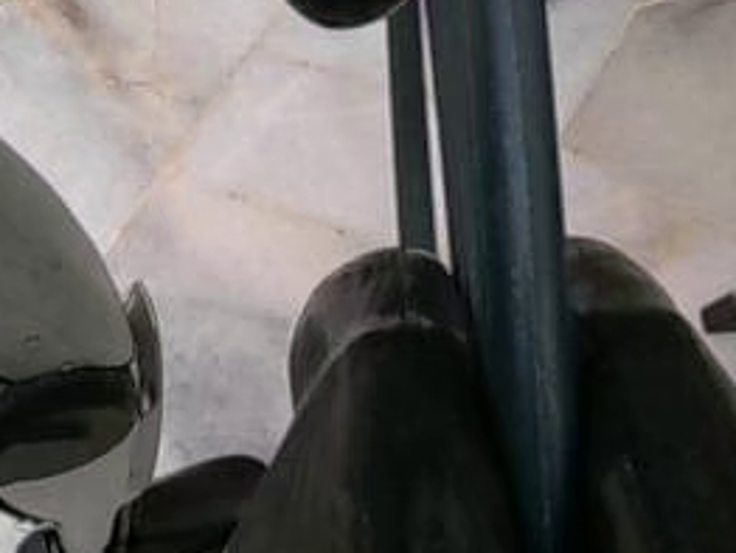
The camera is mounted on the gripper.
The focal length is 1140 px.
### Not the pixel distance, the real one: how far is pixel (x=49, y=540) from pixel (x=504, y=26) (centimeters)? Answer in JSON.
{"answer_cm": 78.6}

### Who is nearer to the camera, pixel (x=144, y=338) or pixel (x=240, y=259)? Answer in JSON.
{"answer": "pixel (x=144, y=338)"}

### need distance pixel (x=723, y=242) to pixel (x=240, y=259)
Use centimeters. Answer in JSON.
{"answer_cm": 39.2}

